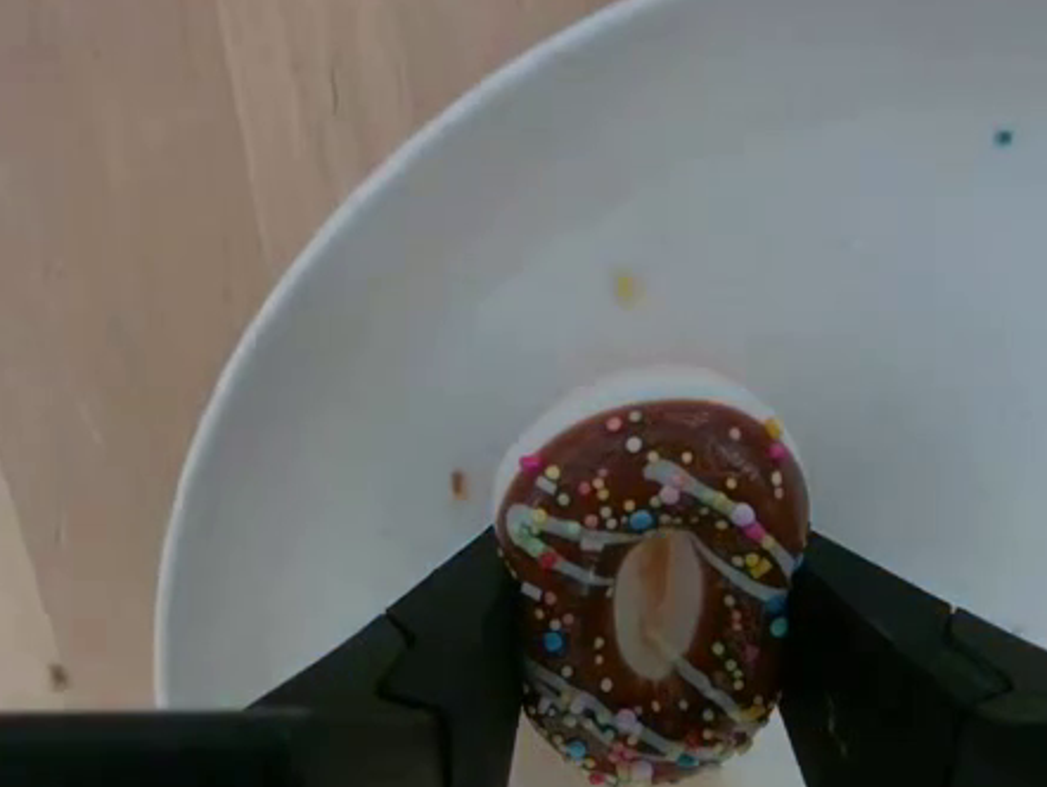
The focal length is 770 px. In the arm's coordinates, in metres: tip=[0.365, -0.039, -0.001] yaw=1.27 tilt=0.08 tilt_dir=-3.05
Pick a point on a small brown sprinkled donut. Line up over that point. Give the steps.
Small brown sprinkled donut: pixel (654, 589)
Where the gripper would land: (633, 537)
Gap right in the image ≈ 0.001 m
Gap up in the image ≈ 0.006 m (as if seen from straight overhead; perspective puts the point's pixel below the landing spot)
Image right, in the arm's axes = (cos(yaw), sin(yaw)) = (cos(1.27), sin(1.27)) = (0.296, 0.955)
Image up, in the arm's axes = (-sin(yaw), cos(yaw)) = (-0.955, 0.296)
Move = gap right × image right + gap up × image up = 0.001 × (0.296, 0.955) + 0.006 × (-0.955, 0.296) = (-0.005, 0.003) m
Goal = tip + move = (0.365, -0.039) + (-0.005, 0.003) = (0.360, -0.036) m
Length of the move = √((-0.005)² + 0.003²) = 0.006 m
Lined up before the move (within 0.02 m)? 0.006 < 0.02, so yes
